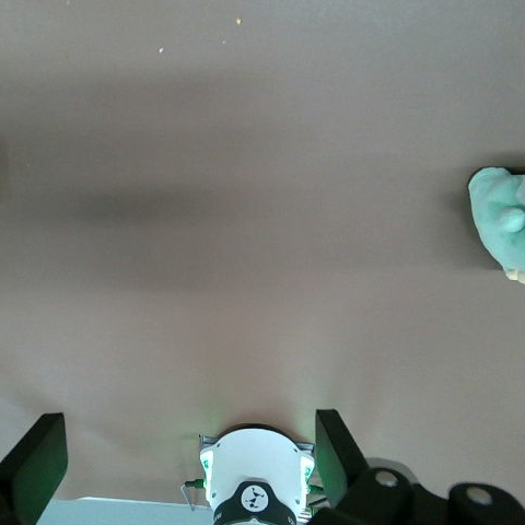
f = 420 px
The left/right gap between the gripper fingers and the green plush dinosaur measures 278 mm to the right.
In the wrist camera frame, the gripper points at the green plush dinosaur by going up.
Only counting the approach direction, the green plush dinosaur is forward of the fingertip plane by 215 mm.
